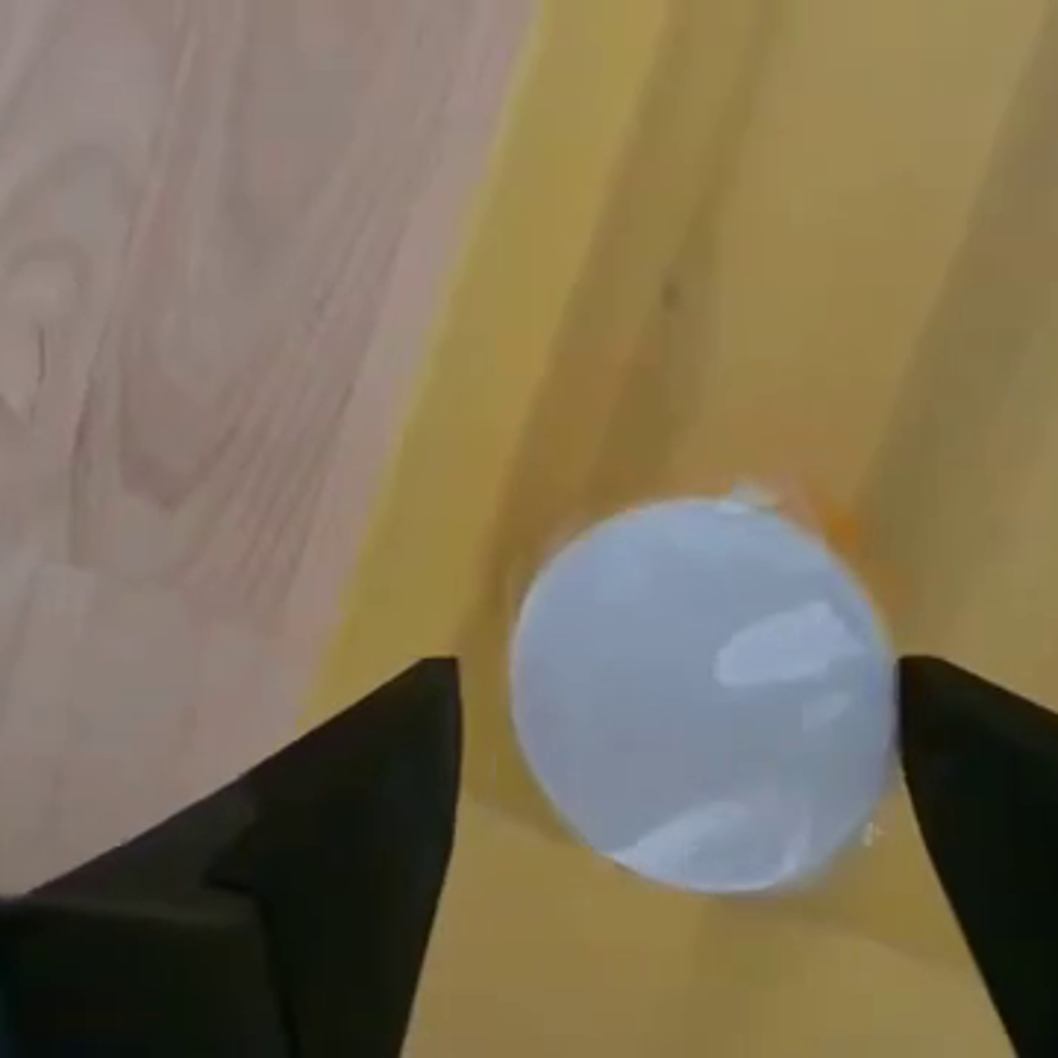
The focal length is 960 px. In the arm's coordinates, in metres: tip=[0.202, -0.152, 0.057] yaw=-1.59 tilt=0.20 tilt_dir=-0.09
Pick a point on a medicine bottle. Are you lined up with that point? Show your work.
Medicine bottle: pixel (700, 692)
Spot straight below the gripper: (686, 704)
Gap right in the image ≈ 0.000 m
Gap up in the image ≈ 0.005 m
Image right, in the arm's axes = (cos(yaw), sin(yaw)) = (cos(-1.59), sin(-1.59)) = (-0.019, -1.000)
Image up, in the arm's axes = (-sin(yaw), cos(yaw)) = (1.000, -0.019)
Move = gap right * image right + gap up * image up = 0.000 * (-0.019, -1.000) + 0.005 * (1.000, -0.019) = (0.005, 0.000) m
New position = tip + move = (0.202, -0.152) + (0.005, 0.000) = (0.207, -0.152) m
Length of the move = sqrt(0.005^2 + 0.000^2) = 0.005 m
Lined up (within 0.02 m)? 0.005 < 0.02, so yes
